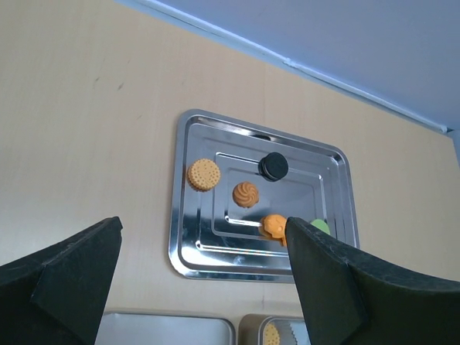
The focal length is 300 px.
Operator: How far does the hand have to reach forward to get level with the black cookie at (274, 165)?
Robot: Roughly 26.9 cm.
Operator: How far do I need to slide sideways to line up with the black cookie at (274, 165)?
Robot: Probably 10.6 cm right.
